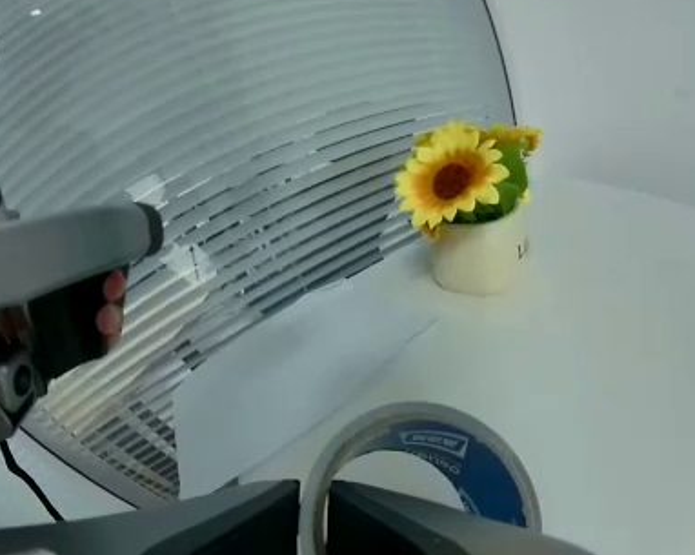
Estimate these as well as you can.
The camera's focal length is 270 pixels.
Could you estimate how far the point at <266, 179> is from the camera, in cm? A rough figure will do. 36 centimetres
Could you estimate how far the point at <350, 281> is from the camera, in cm? A rough figure will do. 40 centimetres
Could you estimate how far the point at <483, 111> is from the camera, in cm? A rough figure will do. 50 centimetres
Could you estimate how far the point at <144, 155> is from the camera, in cm? A rough figure will do. 28 centimetres
Could you estimate how far the point at <137, 410> is from the camera, in cm? A rough figure will do. 33 centimetres
